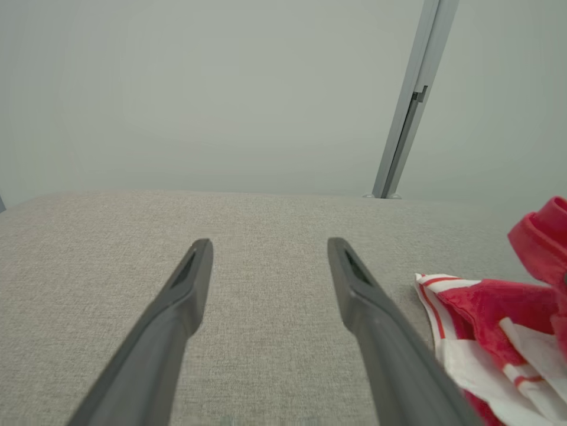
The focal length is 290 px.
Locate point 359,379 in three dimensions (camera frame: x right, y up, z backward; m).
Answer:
(0.051, -0.110, -0.184)

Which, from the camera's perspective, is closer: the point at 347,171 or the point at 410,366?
the point at 410,366

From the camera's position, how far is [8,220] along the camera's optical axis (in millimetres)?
329

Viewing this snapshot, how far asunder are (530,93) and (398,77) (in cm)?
32.5

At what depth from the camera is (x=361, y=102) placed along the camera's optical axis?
2.143ft

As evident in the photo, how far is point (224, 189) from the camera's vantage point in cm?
73.3

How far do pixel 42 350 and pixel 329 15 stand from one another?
66.8 cm

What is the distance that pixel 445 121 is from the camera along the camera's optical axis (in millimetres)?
692

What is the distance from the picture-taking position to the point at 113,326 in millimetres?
202

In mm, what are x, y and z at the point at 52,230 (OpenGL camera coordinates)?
(-256, -19, -307)

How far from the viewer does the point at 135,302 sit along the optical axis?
0.730ft

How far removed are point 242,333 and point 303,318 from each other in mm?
49

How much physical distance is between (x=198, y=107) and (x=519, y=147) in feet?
2.608

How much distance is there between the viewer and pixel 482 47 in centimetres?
61.6

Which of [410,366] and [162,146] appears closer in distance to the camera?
[410,366]

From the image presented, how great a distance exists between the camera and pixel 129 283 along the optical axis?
0.789 ft

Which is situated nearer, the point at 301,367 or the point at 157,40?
the point at 301,367

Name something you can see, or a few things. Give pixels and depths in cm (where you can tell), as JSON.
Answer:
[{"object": "vertical post", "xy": [410, 100], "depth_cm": 66.9}, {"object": "garment", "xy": [525, 308]}]
